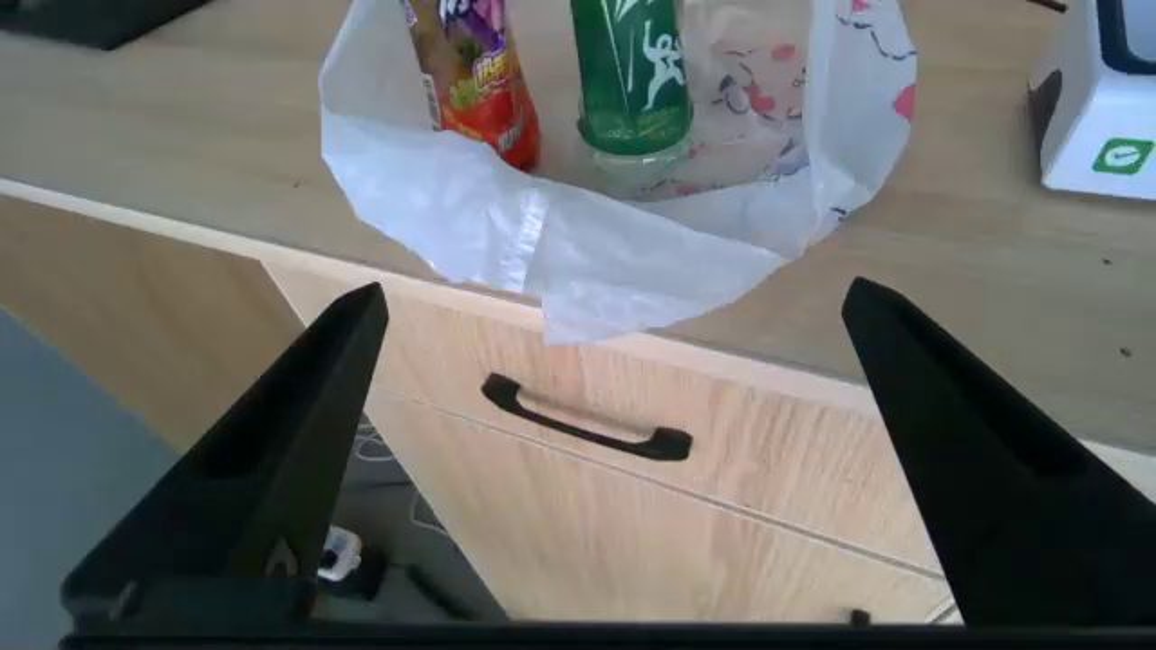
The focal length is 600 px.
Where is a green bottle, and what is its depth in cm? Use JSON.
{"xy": [636, 100], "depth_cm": 31.3}
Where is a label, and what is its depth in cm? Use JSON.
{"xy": [1122, 159], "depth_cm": 28.4}
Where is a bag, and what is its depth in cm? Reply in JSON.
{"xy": [660, 269], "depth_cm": 24.3}
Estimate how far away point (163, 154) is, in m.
0.44
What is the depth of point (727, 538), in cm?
45.6
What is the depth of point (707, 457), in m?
0.36
